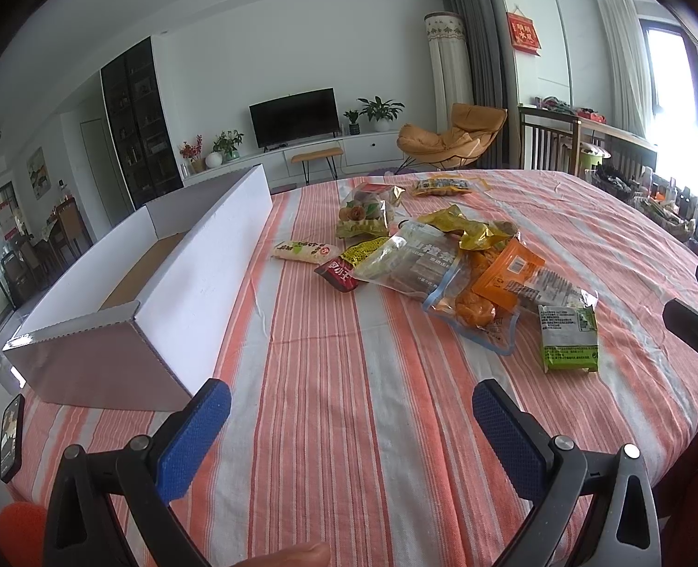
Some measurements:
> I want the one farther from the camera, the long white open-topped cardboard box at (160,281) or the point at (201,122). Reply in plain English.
From the camera's viewpoint, the farther of the long white open-topped cardboard box at (160,281) and the point at (201,122) is the point at (201,122).
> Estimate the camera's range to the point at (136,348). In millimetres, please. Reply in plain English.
The point at (136,348) is at a depth of 136 mm.
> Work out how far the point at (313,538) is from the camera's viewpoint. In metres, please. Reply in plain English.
The point at (313,538) appears at a camera distance of 0.101 m.
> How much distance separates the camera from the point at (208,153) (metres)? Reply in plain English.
The distance from the camera to the point at (208,153) is 2.767 m.
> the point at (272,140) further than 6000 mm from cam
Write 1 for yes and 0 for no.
0
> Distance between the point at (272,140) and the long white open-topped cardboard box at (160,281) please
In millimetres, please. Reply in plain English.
Measured point to point, the point at (272,140) and the long white open-topped cardboard box at (160,281) are 3084 mm apart.
